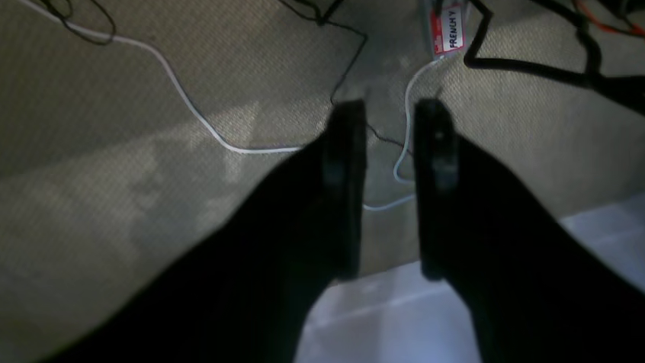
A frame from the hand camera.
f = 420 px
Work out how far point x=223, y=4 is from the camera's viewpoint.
Approximately 428 millimetres.
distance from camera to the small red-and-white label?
Approximately 437 millimetres.
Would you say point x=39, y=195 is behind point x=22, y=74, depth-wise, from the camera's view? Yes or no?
Yes.
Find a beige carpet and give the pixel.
x=52, y=110
